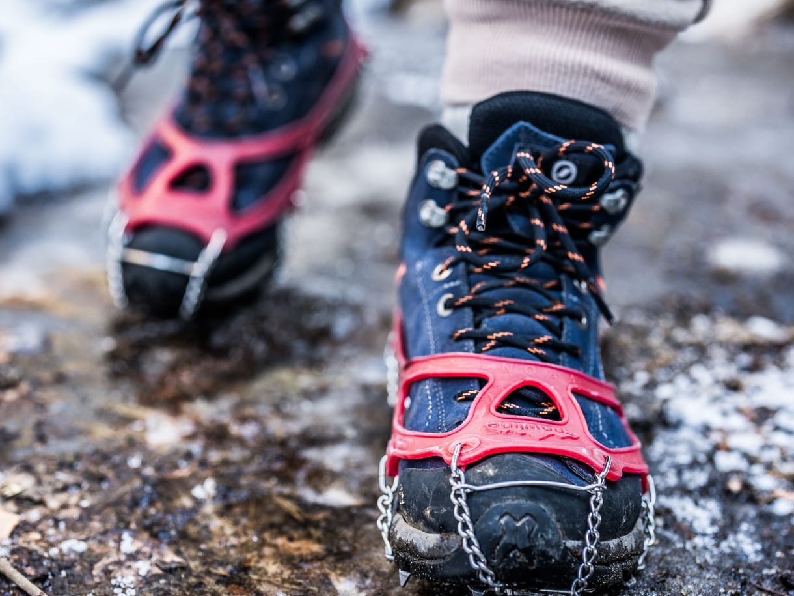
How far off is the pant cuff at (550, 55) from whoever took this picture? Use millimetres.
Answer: Somewhere near 510mm.
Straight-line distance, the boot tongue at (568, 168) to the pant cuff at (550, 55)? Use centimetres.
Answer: It's about 5.3cm.
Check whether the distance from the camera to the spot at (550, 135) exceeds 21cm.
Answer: Yes.
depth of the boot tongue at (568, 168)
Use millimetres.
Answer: Close to 509mm.
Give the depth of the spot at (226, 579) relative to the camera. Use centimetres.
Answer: Its depth is about 47.8cm.
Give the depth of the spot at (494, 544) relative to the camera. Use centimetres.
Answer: 42.7cm, roughly.
